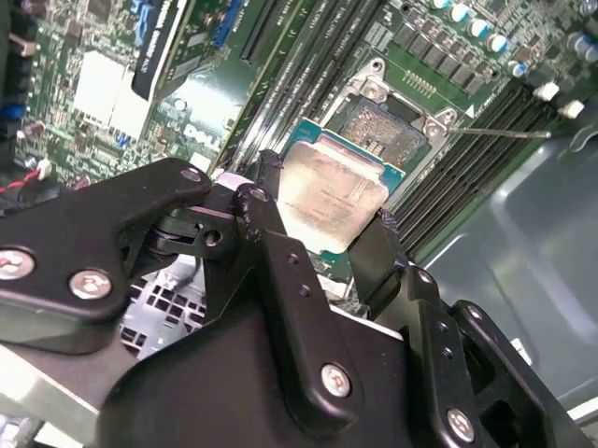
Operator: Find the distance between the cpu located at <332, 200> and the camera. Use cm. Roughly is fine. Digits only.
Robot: 14
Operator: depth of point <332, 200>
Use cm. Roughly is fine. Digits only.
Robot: 14
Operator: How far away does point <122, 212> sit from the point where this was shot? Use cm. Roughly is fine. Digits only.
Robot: 8
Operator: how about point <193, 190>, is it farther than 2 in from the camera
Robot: yes
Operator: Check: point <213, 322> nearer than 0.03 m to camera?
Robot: no
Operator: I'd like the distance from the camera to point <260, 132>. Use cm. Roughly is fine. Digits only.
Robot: 24
